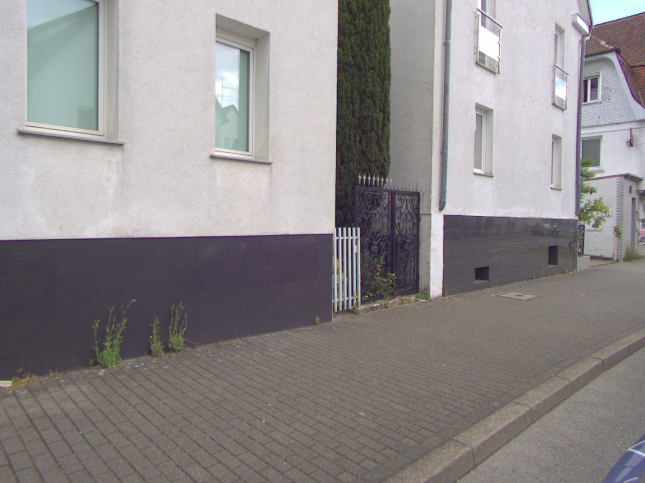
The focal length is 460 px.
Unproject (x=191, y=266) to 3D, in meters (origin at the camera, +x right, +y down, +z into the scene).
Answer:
(-1.35, 0.25, 4.63)

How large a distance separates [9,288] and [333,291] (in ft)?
13.2

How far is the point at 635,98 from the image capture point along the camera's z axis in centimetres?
2125

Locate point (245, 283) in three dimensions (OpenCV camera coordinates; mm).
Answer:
(-874, 461, 5147)

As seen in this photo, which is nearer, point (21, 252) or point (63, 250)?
point (21, 252)

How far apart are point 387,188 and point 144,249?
4.51m

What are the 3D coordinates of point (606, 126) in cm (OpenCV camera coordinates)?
(1303, -513, 2233)

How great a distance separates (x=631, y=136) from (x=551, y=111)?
11.9 m

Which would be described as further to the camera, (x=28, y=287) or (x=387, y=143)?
(x=387, y=143)

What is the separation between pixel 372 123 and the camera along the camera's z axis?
755cm

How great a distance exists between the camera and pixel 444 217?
863 cm

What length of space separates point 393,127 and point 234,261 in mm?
4997

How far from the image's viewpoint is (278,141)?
17.8 ft

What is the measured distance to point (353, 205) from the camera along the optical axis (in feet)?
24.3

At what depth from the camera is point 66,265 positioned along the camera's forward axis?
3.70 metres

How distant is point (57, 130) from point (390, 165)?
5.29m

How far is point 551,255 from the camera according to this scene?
1374 cm

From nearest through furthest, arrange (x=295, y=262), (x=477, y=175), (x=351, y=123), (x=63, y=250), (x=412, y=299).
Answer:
(x=63, y=250) < (x=295, y=262) < (x=351, y=123) < (x=412, y=299) < (x=477, y=175)

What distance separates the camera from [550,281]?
11.5 meters

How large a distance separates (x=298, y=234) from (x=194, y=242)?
1503 millimetres

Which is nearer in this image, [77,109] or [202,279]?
[77,109]

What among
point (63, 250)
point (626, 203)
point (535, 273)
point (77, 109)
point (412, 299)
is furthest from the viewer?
point (626, 203)

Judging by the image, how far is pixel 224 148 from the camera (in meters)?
5.17
